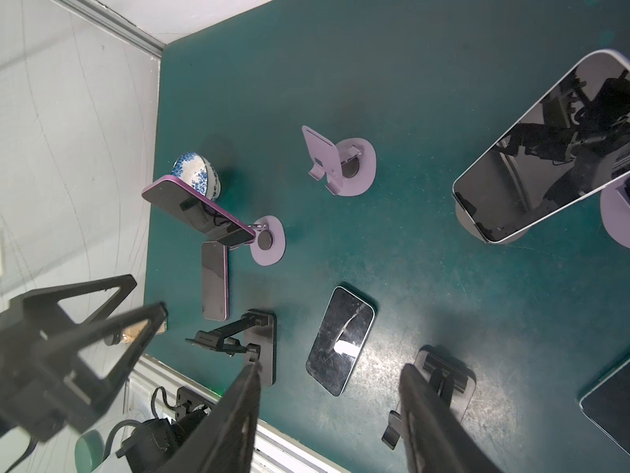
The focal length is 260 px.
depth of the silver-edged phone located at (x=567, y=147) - 7.5 inches
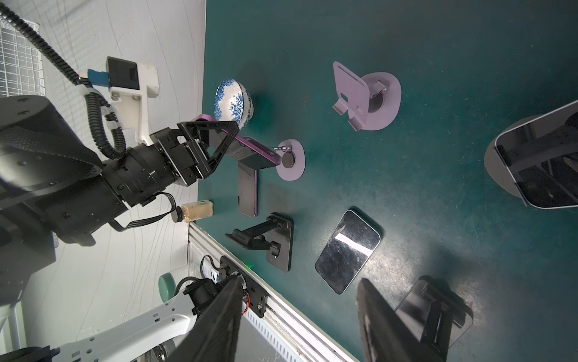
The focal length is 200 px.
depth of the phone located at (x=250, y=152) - 12.9 inches
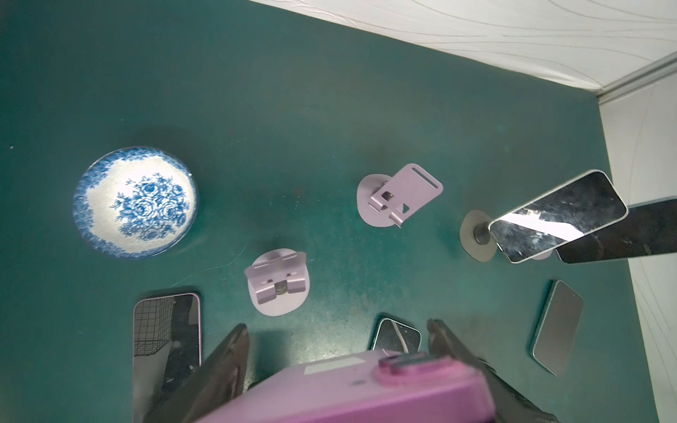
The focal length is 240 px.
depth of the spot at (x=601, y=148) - 21.4 inches
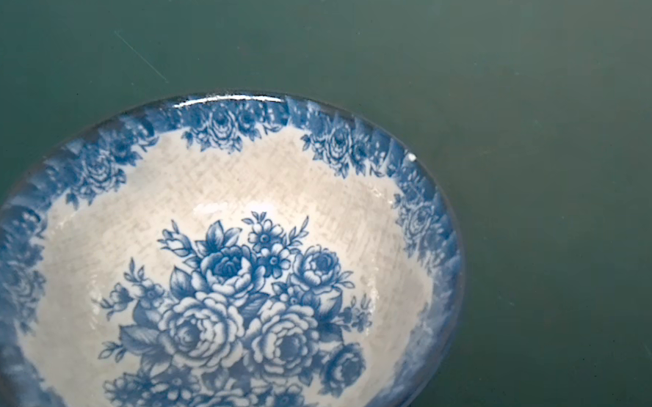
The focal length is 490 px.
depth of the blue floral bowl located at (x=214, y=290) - 6.7 inches
